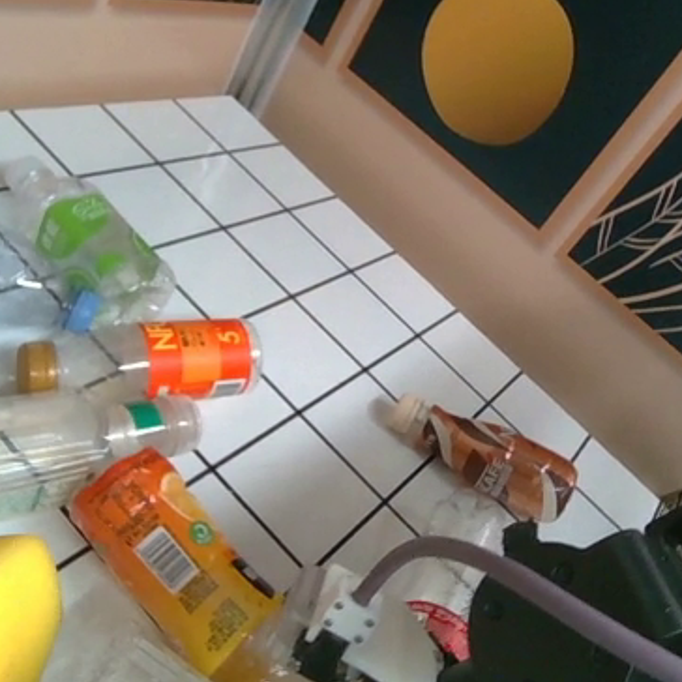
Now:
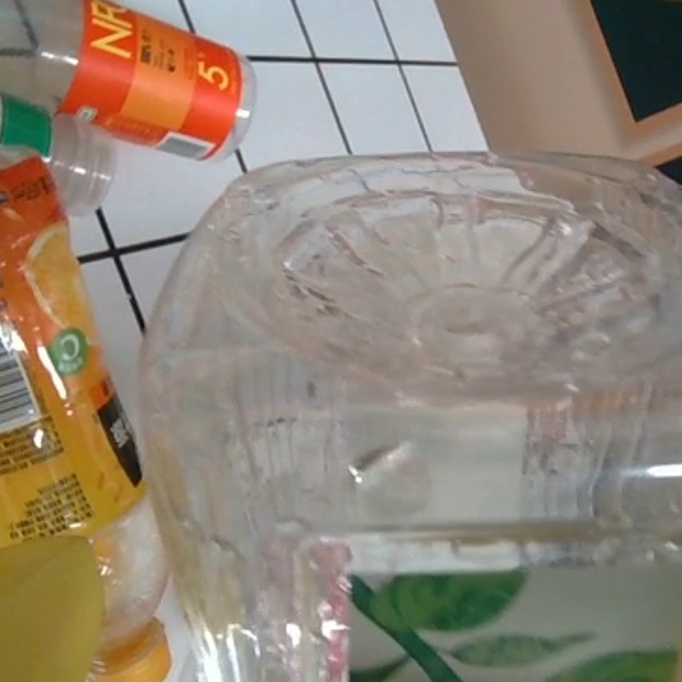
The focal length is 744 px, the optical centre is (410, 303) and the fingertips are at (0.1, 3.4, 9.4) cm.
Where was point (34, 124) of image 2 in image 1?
[148, 412]
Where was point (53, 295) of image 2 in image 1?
[181, 505]
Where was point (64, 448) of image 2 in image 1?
[218, 584]
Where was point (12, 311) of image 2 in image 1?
[163, 520]
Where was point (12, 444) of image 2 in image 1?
[189, 593]
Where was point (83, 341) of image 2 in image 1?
[208, 527]
